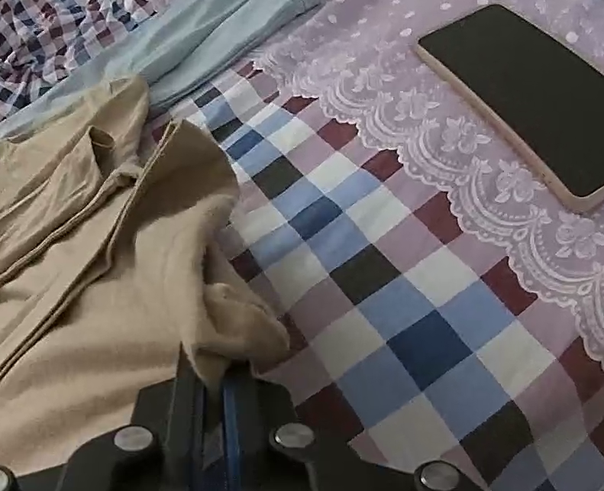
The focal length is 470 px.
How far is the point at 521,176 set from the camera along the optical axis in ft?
0.70

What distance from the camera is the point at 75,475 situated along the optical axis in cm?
6.3

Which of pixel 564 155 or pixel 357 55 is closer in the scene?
pixel 564 155

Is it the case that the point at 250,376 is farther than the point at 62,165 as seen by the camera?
No

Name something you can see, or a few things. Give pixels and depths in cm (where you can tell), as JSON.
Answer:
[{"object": "light blue garment", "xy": [205, 30], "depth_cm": 49.4}, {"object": "beige garment", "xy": [37, 305]}, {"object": "bed", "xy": [410, 305], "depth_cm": 19.1}]

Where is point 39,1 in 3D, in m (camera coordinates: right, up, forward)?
(-0.497, 0.484, 0.728)

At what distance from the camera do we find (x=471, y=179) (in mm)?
221

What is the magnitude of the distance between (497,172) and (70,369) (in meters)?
0.24

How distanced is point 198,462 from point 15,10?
3.213 feet

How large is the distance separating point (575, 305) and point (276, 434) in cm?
14.7

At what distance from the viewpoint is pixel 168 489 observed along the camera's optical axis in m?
0.07

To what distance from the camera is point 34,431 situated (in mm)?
206

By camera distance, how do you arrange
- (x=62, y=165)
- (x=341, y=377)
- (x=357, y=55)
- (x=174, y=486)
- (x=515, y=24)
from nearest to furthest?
(x=174, y=486)
(x=341, y=377)
(x=515, y=24)
(x=357, y=55)
(x=62, y=165)

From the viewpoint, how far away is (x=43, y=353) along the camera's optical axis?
0.23 metres

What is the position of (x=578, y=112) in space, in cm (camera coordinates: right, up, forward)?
(14.7, 6.5, 20.8)

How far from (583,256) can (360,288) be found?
0.10 m

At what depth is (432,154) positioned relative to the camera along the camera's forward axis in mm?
236

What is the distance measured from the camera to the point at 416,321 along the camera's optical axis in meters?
0.19
